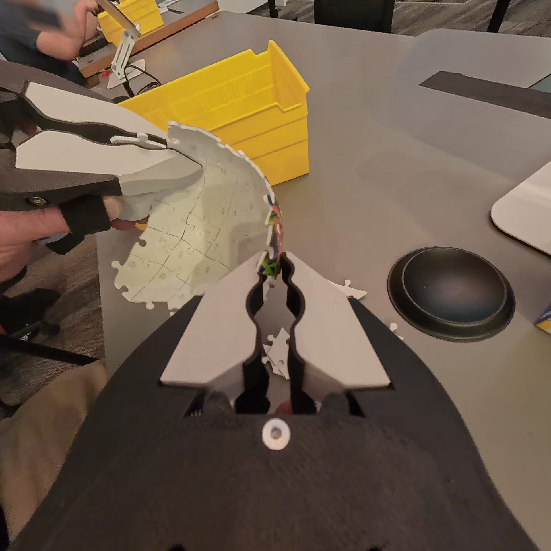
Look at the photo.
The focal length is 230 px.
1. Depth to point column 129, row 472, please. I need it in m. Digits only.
0.044
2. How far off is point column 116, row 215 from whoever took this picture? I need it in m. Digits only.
0.153
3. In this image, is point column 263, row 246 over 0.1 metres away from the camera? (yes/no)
yes
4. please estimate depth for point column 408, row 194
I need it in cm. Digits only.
26.7
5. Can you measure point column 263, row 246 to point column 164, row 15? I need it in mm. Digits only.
1907
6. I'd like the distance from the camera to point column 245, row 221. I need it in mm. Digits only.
191
